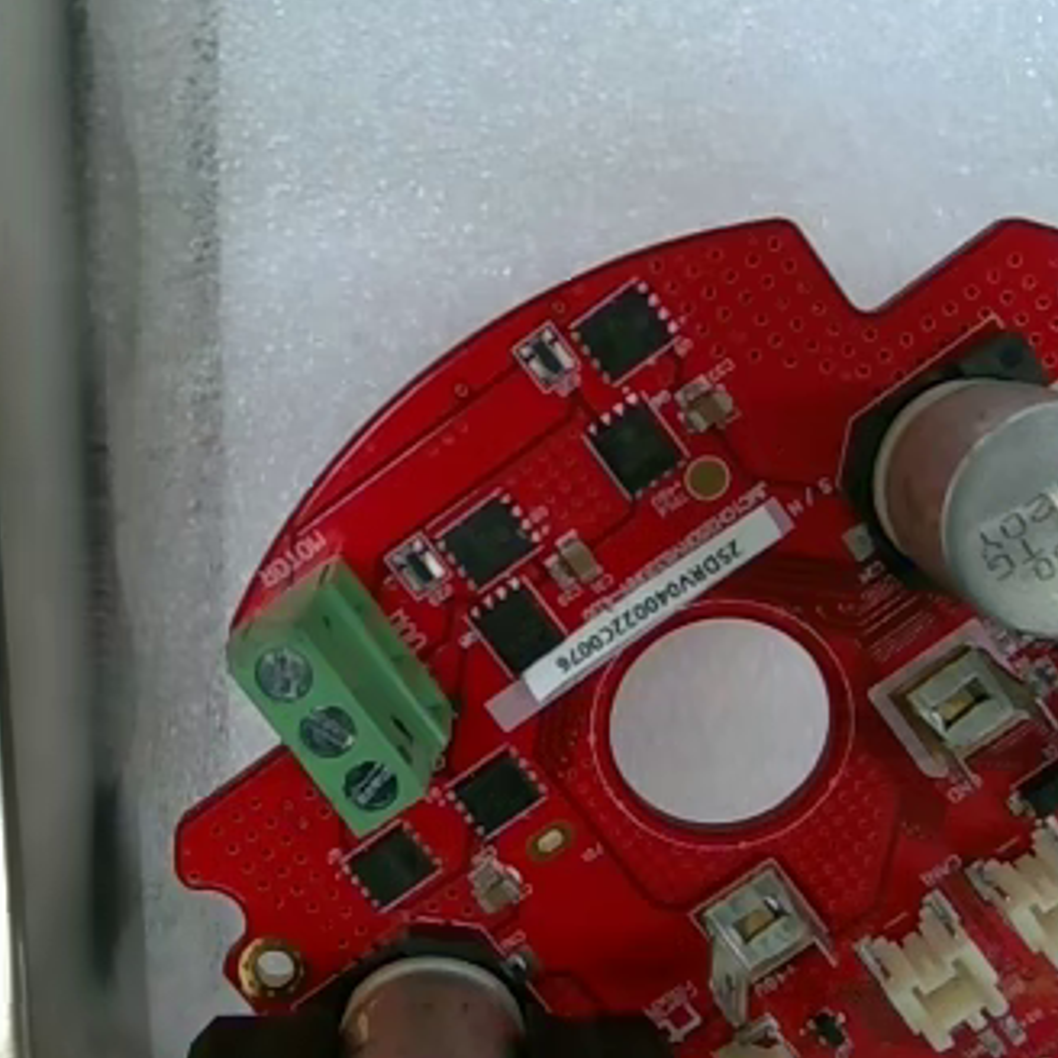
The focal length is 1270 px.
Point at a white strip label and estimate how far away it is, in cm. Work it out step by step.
Location: (724, 556)
Endpoints: (522, 693), (781, 511)
Span in the image = √((781 − 522)² + (693 − 511)²) = 317 px
True span ≈ 2.6 cm
Depth = focal length × true span ÷ span in the image = 1270 × 2.6 ÷ 317 = 10.4 cm
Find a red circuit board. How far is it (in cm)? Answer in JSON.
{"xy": [598, 898], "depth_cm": 10.8}
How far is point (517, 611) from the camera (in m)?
0.105
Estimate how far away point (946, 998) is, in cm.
10.9
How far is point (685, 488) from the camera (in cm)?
10.4
